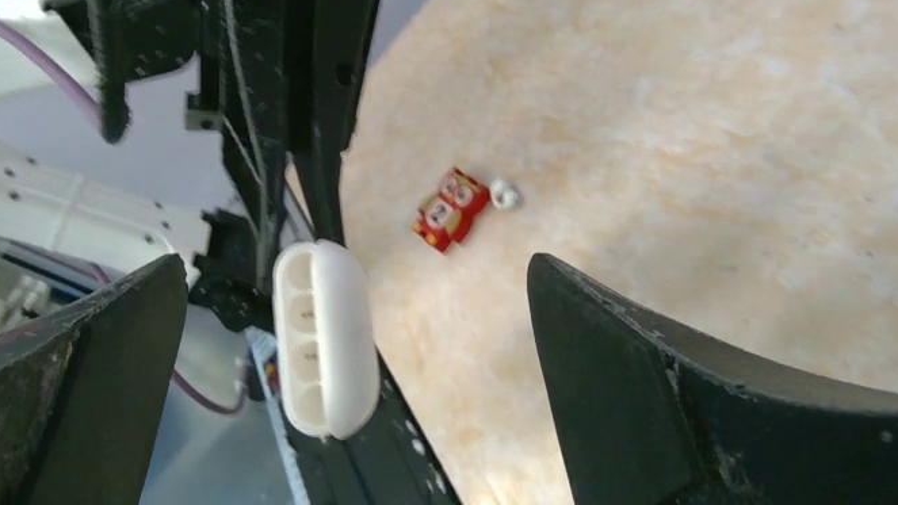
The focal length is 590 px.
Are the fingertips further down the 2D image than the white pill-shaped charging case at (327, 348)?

no

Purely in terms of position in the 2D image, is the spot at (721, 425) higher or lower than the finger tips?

lower

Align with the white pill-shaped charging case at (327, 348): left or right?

left

